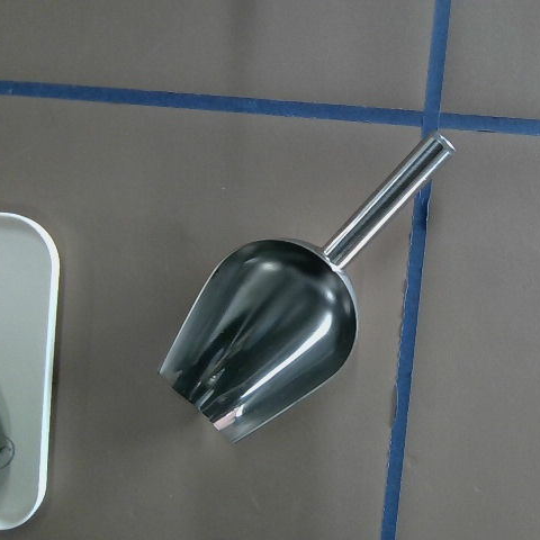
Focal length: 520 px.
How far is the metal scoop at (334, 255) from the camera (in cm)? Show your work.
Real span ≈ 23.5 cm
Opposite edges: (196, 407), (443, 137)
Apparent span = sqrt((443 - 196)^2 + (407 - 137)^2) = 366 px
Depth = focal length * real span / apparent span = 520 * 23.5 / 366 = 33.4 cm
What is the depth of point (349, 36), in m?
0.340
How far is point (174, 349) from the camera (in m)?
0.338
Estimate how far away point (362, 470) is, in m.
0.359
